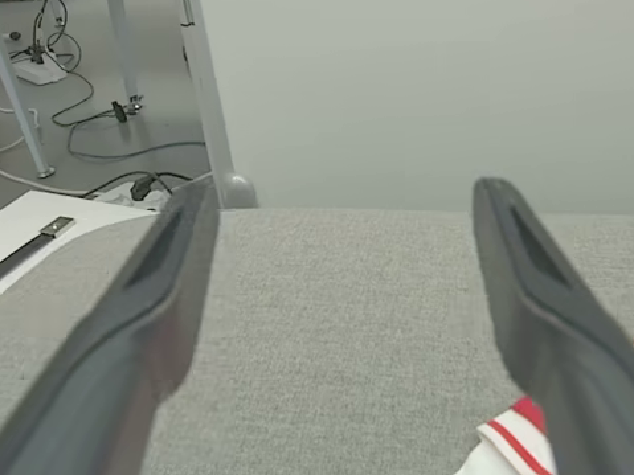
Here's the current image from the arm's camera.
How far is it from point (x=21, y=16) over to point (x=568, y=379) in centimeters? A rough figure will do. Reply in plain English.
Taking depth into account, point (x=21, y=16) and point (x=568, y=379) are 280 centimeters apart.
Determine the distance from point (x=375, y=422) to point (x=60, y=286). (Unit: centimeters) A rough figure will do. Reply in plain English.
The vector from point (x=375, y=422) to point (x=60, y=286) has a length of 24 centimeters.
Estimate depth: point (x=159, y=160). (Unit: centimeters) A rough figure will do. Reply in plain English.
In this image, the depth of point (x=159, y=160) is roughly 137 centimeters.
